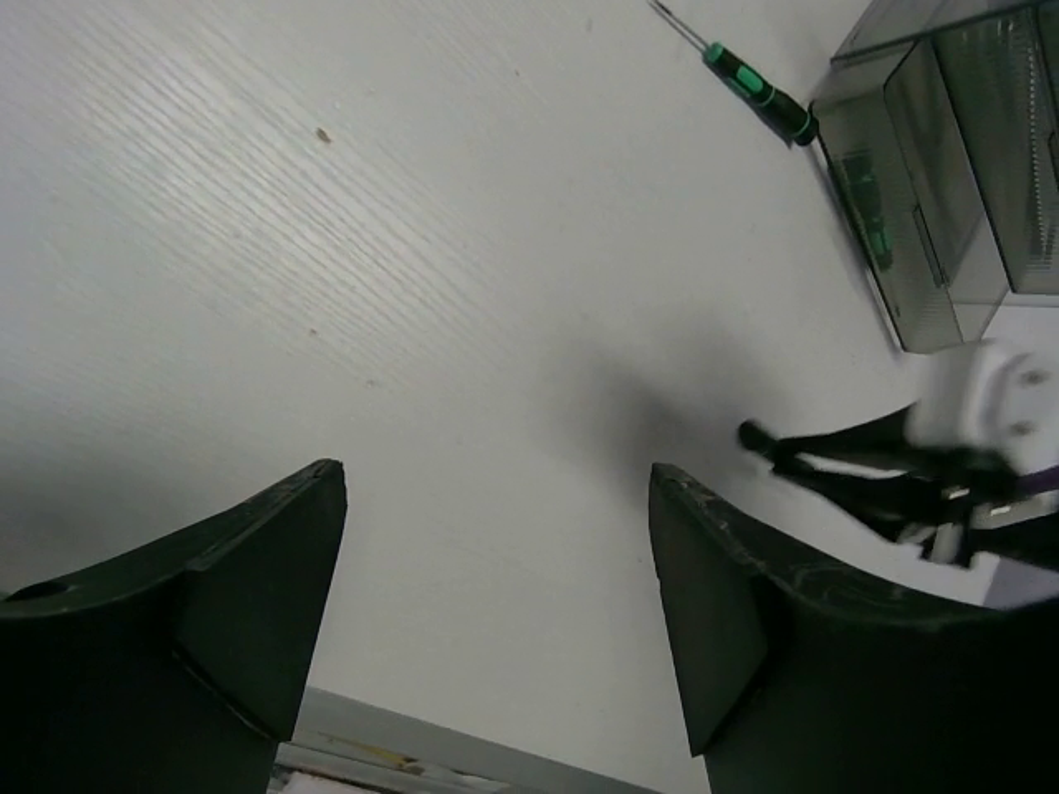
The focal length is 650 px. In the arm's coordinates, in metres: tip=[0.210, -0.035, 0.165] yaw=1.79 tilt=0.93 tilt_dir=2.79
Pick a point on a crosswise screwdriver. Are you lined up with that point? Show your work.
Crosswise screwdriver: at (781, 111)
Where the gripper would land if it went straight down: (294, 400)
Error right in the image ≈ 0.294 m
Error up in the image ≈ 0.159 m
Image right, in the arm's axes = (cos(yaw), sin(yaw)) = (cos(1.79), sin(1.79)) = (-0.217, 0.976)
Image up, in the arm's axes = (-sin(yaw), cos(yaw)) = (-0.976, -0.217)
Move = error right × image right + error up × image up = 0.294 × (-0.217, 0.976) + 0.159 × (-0.976, -0.217) = (-0.219, 0.252) m
New position = tip + move = (0.210, -0.035) + (-0.219, 0.252) = (-0.009, 0.217) m
Length of the move = √((-0.219)² + 0.252²) = 0.334 m
Lined up (within 0.02 m)? 0.334 ≥ 0.02, so no
